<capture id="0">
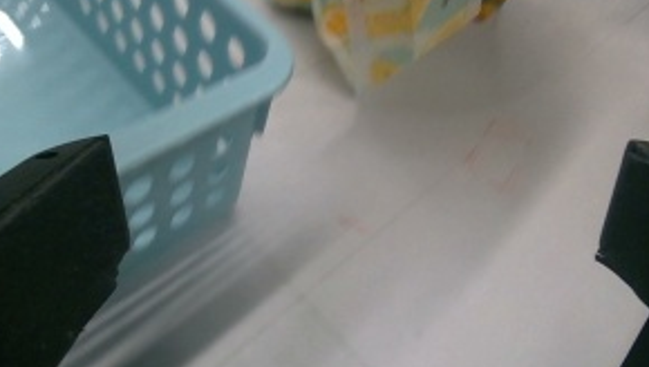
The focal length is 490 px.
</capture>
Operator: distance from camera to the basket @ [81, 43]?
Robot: 23.8 cm.
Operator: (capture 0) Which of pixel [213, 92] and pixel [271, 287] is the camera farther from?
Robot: Pixel [271, 287].
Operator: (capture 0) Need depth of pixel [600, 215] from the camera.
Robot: 24.5 cm.
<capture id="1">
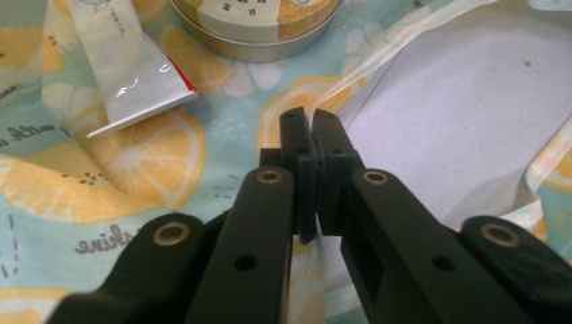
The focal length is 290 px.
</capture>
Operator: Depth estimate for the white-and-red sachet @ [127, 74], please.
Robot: 9.7 cm.
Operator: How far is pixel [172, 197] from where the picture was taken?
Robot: 10.1 cm.
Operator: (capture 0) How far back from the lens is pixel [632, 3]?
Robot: 38.2 cm.
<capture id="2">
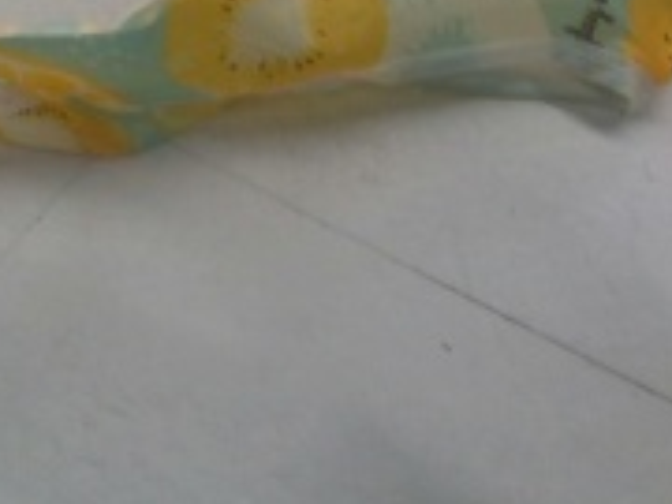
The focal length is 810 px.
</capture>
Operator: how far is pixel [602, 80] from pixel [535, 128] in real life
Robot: 1.7 cm.
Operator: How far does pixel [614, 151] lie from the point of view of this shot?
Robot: 18.1 cm.
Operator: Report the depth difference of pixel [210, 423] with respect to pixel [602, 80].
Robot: -3.1 cm.
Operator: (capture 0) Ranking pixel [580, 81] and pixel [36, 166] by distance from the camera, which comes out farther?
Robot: Pixel [580, 81].
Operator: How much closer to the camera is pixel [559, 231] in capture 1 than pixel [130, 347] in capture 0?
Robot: 5.4 cm.
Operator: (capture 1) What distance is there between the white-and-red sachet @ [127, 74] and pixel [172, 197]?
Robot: 4.4 cm.
